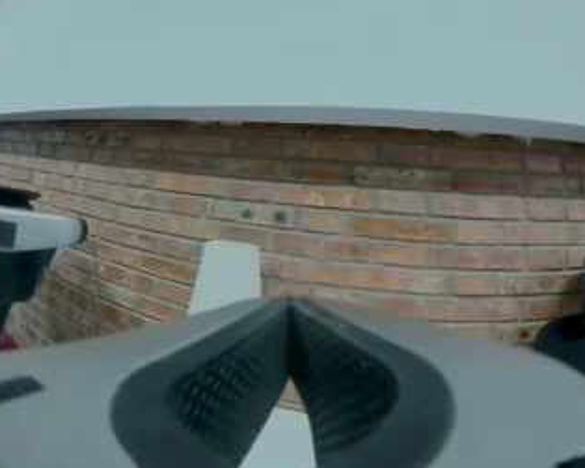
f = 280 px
The camera depth at the surface at [328, 116] is 575 mm.
From the viewpoint of this photo, the surface at [386, 118] is 545 mm away.
Looking at the surface at [399, 92] and the surface at [122, 34], the one further back is the surface at [122, 34].
The surface at [231, 224] lies at roughly 709 mm from the camera.
In camera coordinates, the surface at [526, 317] has a depth of 571 mm.
